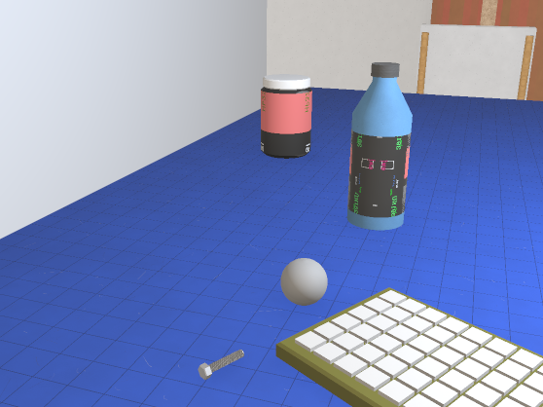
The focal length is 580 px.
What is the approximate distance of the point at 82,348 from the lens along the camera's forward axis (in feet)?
1.439

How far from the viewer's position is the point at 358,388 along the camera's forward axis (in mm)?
372

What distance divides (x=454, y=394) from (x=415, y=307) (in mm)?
107

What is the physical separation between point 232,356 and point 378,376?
10.4cm

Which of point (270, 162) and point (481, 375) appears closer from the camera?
point (481, 375)

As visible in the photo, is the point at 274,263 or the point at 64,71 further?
the point at 64,71

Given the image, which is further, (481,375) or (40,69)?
(40,69)

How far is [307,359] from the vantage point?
401 millimetres

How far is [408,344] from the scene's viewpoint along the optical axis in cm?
41.5

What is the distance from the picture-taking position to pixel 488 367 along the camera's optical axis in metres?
0.391

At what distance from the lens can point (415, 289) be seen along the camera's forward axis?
0.525 metres

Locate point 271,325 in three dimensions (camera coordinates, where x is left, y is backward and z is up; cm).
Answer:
(-0.1, -46.8, -9.8)

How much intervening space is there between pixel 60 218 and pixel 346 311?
38.4 cm

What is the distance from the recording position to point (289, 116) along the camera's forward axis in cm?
90.9

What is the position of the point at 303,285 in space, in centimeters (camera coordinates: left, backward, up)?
(-2.6, -47.6, -6.7)

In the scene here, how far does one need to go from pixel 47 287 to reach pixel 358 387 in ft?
0.989

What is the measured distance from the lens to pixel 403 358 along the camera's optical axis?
39.7 cm
